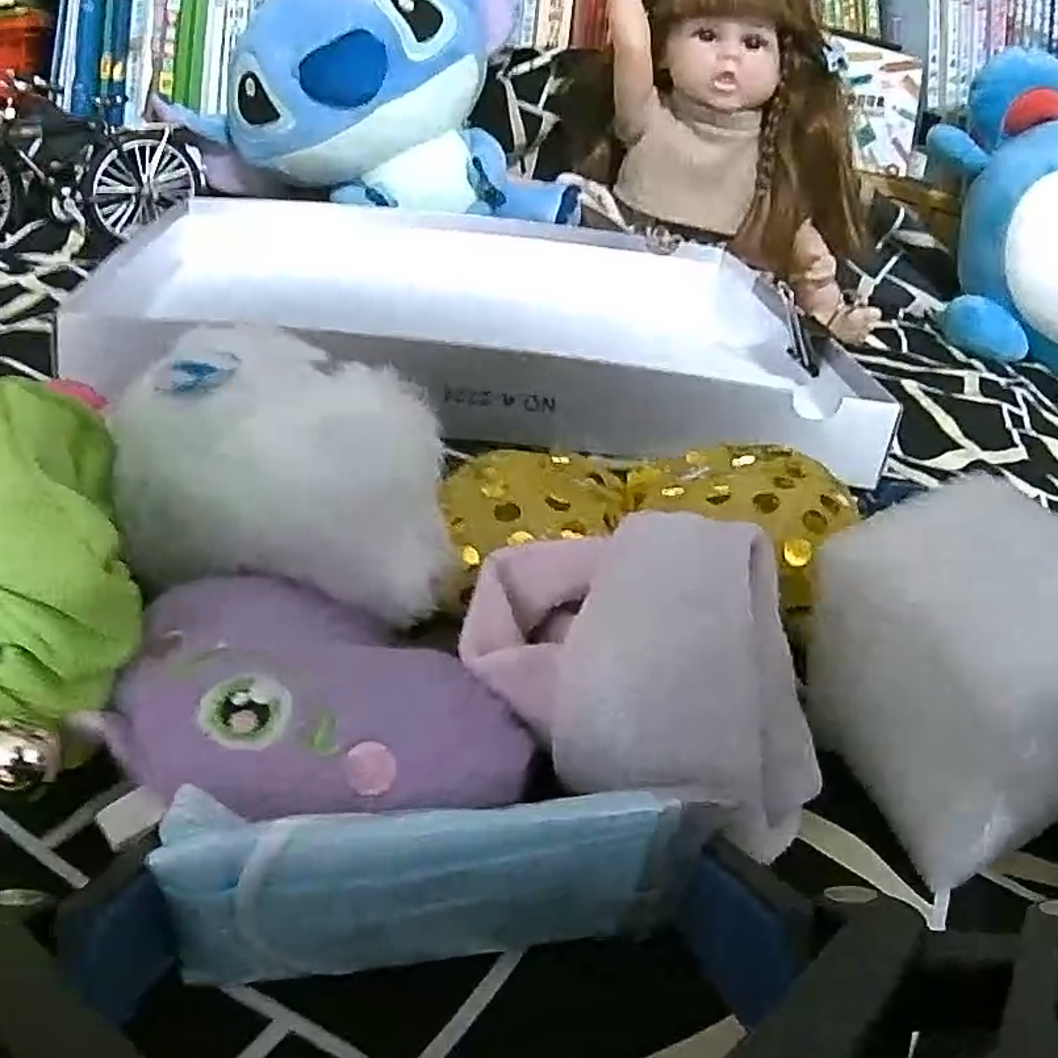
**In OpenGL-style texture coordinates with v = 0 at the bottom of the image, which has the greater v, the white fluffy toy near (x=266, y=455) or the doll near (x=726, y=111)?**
the doll

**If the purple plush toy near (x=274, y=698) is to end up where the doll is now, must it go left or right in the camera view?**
right

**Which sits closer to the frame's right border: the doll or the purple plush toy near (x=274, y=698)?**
the doll

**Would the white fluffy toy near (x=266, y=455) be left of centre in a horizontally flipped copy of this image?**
no

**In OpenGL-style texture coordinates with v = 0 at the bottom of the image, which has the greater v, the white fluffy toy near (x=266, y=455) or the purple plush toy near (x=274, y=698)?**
the white fluffy toy

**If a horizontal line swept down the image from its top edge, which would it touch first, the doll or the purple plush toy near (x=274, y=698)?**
the doll

